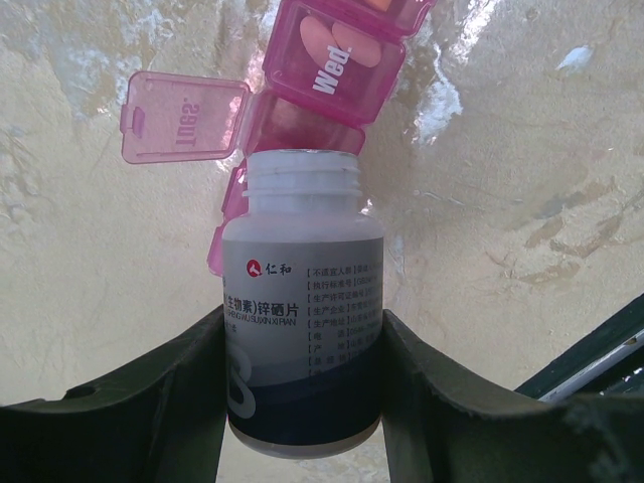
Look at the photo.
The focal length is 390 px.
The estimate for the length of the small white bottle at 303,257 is 3.4 in.
